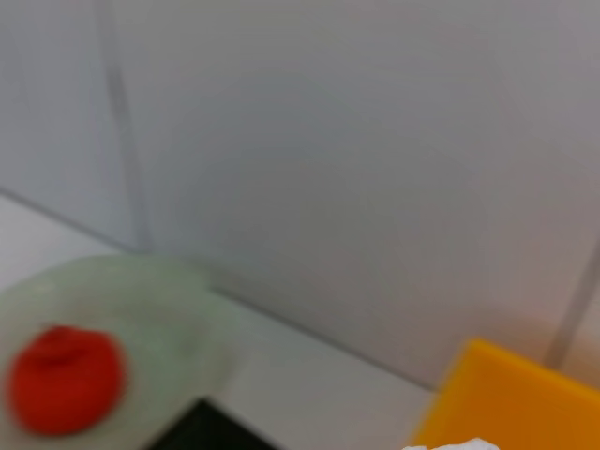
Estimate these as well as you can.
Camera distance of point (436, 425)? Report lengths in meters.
0.344 meters
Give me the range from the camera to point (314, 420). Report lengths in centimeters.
44.9 centimeters
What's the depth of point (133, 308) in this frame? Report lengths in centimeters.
51.6 centimeters
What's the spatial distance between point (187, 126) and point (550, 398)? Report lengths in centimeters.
33.5 centimeters
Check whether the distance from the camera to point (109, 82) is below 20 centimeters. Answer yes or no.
no
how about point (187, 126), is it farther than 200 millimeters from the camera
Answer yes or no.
yes
